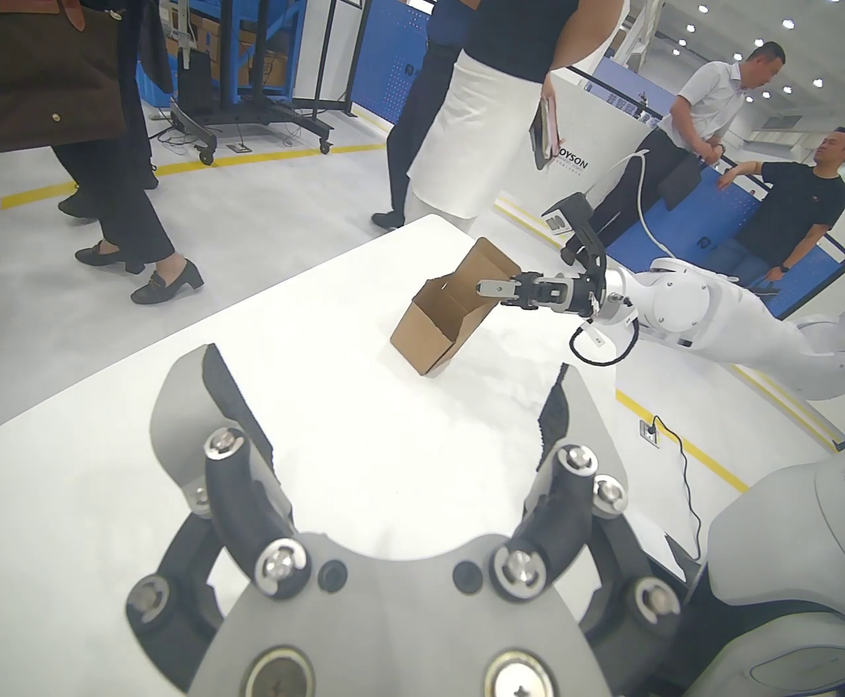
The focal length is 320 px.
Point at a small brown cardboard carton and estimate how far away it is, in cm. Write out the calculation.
Position in the image: (447, 308)
Opposite edges: (406, 359), (498, 249)
Size in the image = √((498 - 406)² + (359 - 249)²) = 143 px
Real size ≈ 19.9 cm
Distance = focal length × real size / size in the image = 320 × 19.9 / 143 = 44.5 cm
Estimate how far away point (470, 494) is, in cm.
37.3
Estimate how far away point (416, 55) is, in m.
2.789
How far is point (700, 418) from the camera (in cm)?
189.0
